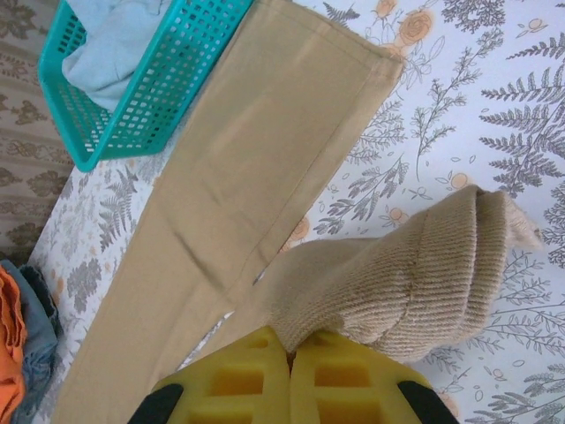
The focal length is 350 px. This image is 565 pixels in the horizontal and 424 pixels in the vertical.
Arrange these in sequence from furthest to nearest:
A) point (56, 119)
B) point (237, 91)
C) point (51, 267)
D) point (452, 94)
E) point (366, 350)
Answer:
point (51, 267) > point (56, 119) > point (237, 91) > point (452, 94) > point (366, 350)

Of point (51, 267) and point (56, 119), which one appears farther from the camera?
point (51, 267)

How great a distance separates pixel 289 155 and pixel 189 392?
33.0cm

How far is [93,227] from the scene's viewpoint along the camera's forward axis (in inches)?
23.99

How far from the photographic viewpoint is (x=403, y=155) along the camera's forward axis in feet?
0.998

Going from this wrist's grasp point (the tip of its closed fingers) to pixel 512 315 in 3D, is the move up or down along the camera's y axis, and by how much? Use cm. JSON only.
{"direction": "down", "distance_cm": 4.1}

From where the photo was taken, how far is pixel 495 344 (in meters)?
0.256

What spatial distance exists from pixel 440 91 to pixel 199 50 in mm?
274

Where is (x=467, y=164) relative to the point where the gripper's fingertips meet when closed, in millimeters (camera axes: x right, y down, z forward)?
(145, -73, 181)

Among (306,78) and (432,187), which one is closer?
(432,187)

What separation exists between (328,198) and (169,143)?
272 mm

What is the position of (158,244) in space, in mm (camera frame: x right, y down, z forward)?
(-184, 47, 499)

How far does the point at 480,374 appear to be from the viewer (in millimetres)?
260

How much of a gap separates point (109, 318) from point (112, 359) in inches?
2.59

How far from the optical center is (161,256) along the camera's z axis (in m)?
0.493

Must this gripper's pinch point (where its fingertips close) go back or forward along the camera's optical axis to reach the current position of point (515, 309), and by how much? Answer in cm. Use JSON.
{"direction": "forward", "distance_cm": 15.7}

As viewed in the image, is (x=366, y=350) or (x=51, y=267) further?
(x=51, y=267)

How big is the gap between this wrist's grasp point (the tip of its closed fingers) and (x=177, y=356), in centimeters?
42.6

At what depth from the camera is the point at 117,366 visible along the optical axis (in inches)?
21.35

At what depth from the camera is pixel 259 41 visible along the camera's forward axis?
409mm

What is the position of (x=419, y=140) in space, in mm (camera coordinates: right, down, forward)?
(116, -62, 297)

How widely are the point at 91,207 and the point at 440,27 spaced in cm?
60.1

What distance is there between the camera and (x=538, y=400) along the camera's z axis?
0.240 m

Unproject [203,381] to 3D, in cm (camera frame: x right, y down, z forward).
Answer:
(-1.5, 3.2, 6.4)

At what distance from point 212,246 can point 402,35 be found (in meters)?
0.310

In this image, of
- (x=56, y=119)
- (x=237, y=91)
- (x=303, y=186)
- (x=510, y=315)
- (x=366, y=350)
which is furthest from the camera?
(x=56, y=119)

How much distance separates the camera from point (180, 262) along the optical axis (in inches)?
18.43
